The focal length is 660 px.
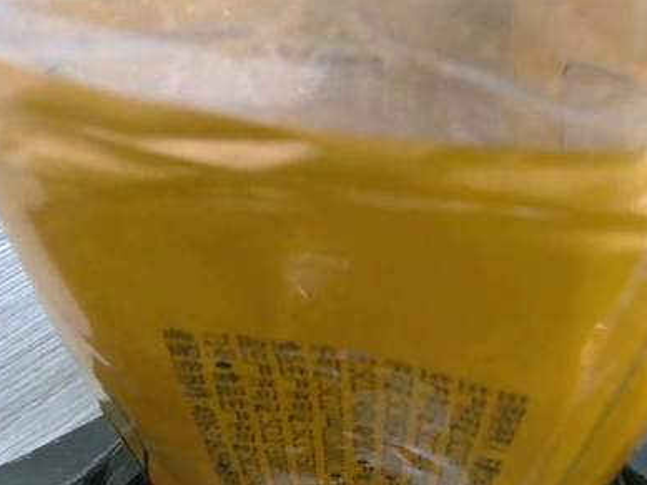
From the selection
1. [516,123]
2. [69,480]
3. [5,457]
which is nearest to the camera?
[516,123]

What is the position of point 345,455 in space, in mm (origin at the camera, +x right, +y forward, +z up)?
(2, 65, -22)

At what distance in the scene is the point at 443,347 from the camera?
54 mm

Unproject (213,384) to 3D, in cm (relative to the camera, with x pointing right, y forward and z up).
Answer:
(-1.0, 6.1, -1.3)

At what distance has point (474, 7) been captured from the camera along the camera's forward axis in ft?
0.17

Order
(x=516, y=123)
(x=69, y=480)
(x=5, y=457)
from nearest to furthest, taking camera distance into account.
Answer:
(x=516, y=123)
(x=69, y=480)
(x=5, y=457)

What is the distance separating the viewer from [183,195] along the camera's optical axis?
5.2 centimetres

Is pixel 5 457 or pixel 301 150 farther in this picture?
pixel 5 457

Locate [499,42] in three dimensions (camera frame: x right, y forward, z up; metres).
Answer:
(0.013, 0.050, 0.015)

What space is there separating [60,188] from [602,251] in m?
0.04

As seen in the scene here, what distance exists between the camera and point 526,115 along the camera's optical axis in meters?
0.05

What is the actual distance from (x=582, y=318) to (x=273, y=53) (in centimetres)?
3.2

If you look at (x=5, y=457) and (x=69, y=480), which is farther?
(x=5, y=457)

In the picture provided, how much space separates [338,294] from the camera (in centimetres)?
5.3

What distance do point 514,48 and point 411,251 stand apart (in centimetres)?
1.7

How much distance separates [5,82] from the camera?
54 mm

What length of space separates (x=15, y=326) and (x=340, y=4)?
10.74 inches

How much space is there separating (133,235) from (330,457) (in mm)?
30

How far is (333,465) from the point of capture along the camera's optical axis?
0.07 metres

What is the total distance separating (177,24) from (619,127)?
0.03 meters

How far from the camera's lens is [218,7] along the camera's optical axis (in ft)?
0.17

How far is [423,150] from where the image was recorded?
0.05m

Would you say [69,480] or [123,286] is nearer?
[123,286]
